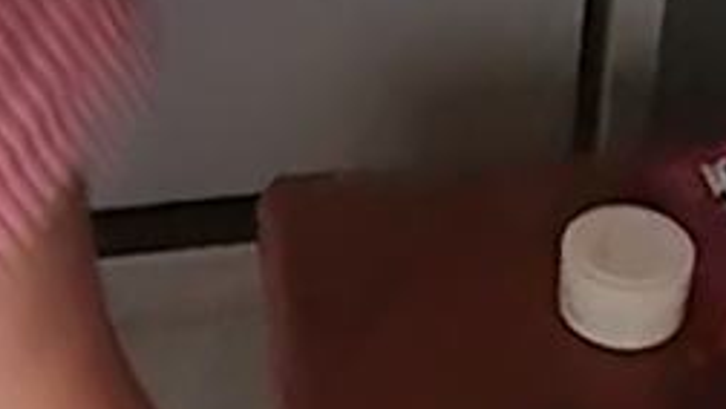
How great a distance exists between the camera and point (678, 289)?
36.37 inches

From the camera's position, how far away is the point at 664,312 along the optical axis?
907mm

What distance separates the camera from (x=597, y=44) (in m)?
1.64

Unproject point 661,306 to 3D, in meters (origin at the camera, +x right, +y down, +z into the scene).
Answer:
(0.169, 0.058, 0.909)

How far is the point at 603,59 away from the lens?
1636 millimetres

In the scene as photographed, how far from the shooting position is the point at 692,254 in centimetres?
94.2

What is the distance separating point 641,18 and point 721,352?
27.82 inches

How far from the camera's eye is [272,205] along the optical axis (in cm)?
104.4

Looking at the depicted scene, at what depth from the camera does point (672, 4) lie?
5.043 feet

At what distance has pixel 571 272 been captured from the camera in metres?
0.94

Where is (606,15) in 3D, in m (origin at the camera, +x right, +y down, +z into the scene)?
(0.248, -0.192, 1.630)

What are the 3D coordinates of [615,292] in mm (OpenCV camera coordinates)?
(143, 50, 910)

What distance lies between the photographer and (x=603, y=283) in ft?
3.02
